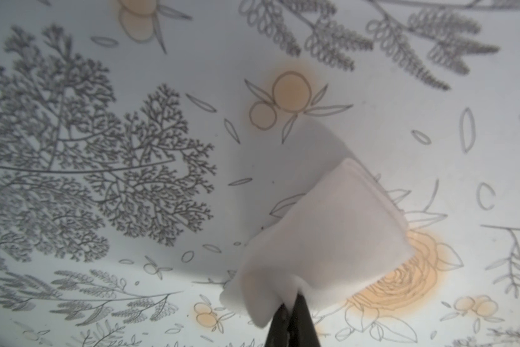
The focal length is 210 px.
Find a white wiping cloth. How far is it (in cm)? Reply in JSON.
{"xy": [340, 266], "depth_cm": 8.5}
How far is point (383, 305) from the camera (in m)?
0.096
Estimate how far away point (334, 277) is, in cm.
8.7
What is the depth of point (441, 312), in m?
0.096
